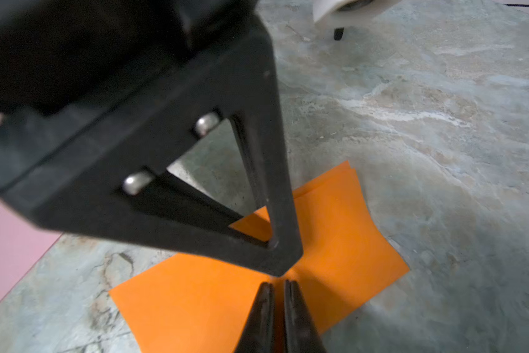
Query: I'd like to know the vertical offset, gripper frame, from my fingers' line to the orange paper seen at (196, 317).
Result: Down 0.1 in.
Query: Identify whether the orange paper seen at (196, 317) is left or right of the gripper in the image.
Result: Left.
